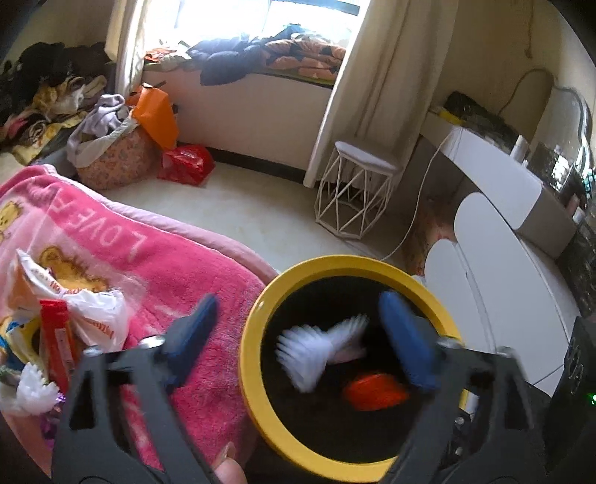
point-to-point distance the pink blanket seen at (160,268)–point (164,124) (centimeters) = 128.9
distance camera to point (478,277) (centimeters) = 46.0
range to the pink blanket seen at (160,268) (centimeters) = 23.7
depth difference (point (208,107) farther than the curtain seen at (387,82)) (centimeters) = 31.3
